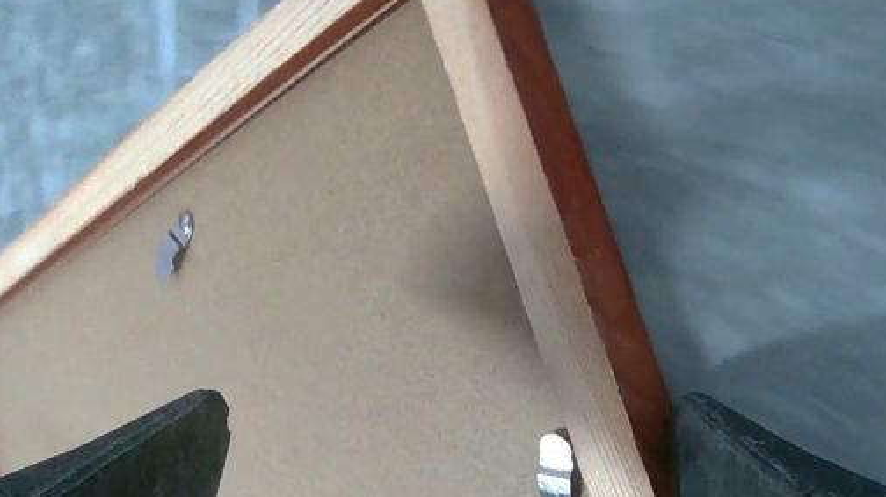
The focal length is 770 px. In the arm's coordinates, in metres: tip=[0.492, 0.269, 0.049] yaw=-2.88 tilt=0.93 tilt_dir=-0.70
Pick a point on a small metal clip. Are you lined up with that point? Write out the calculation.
Small metal clip: pixel (558, 457)
Spot straight below the gripper: (521, 383)
Gap right in the image ≈ 0.009 m
Gap up in the image ≈ -0.016 m
Image right, in the arm's axes = (cos(yaw), sin(yaw)) = (cos(-2.88), sin(-2.88)) = (-0.966, -0.259)
Image up, in the arm's axes = (-sin(yaw), cos(yaw)) = (0.259, -0.966)
Move = gap right * image right + gap up * image up = 0.009 * (-0.966, -0.259) + (-0.016) * (0.259, -0.966) = (-0.013, 0.013) m
Target = tip + move = (0.492, 0.269) + (-0.013, 0.013) = (0.479, 0.282) m
Distance to move = sqrt((-0.013)^2 + 0.013^2) = 0.018 m
Lined up (within 0.02 m)? 0.018 < 0.02, so yes
